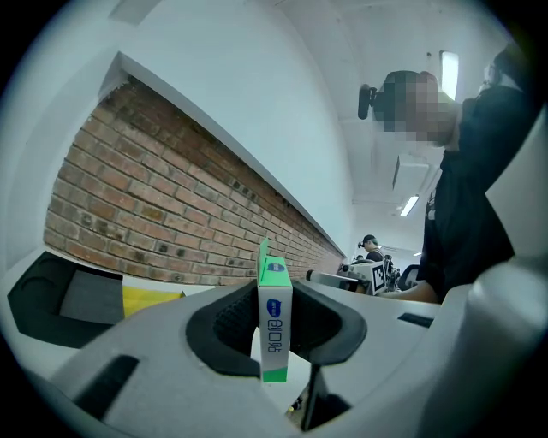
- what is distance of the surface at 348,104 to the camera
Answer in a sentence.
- The camera is separated from the surface at 348,104 by 138.2 cm.
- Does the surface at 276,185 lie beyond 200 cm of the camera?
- No.
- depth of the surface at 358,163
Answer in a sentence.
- The camera is separated from the surface at 358,163 by 236.3 cm.
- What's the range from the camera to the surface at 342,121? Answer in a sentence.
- Seen from the camera, the surface at 342,121 lies at a depth of 163.5 cm.
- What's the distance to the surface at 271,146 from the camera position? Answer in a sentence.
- From where the picture was taken, the surface at 271,146 is about 64.7 cm away.
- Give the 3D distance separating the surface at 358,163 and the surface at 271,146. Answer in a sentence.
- A straight line from the surface at 358,163 to the surface at 271,146 would be 261.2 cm long.
